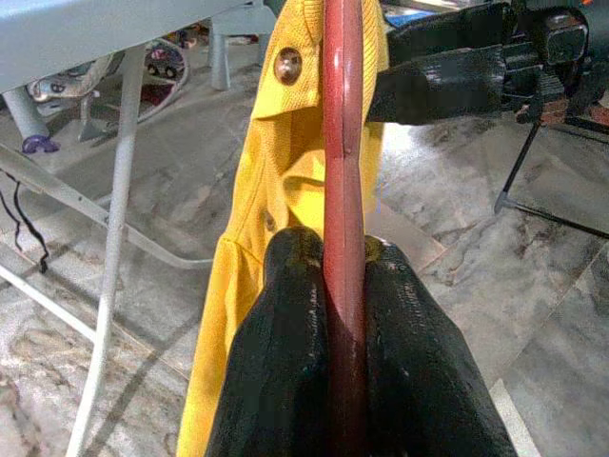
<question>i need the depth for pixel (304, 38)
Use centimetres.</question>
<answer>9.9 centimetres</answer>
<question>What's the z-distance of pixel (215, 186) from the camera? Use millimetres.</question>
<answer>1245 millimetres</answer>
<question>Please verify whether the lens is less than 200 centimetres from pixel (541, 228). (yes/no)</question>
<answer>yes</answer>
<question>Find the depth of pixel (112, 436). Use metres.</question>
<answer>0.723 metres</answer>
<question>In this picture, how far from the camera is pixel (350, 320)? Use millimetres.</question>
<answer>68 millimetres</answer>
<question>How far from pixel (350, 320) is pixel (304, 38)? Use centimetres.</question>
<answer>7.2 centimetres</answer>
